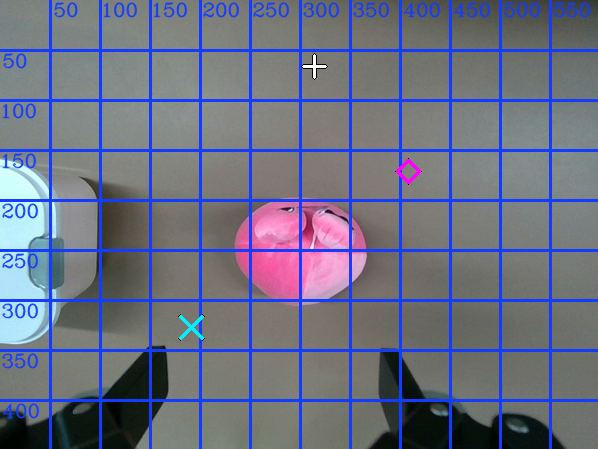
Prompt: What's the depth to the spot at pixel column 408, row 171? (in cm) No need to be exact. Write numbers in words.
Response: Fifty-seven centimetres

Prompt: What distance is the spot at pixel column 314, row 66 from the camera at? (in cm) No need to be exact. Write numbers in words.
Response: Fifty-four centimetres

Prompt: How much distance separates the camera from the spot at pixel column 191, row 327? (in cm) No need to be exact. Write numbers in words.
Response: Sixty-two centimetres

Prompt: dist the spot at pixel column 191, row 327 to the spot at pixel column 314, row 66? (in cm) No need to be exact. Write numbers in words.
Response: Forty-seven centimetres

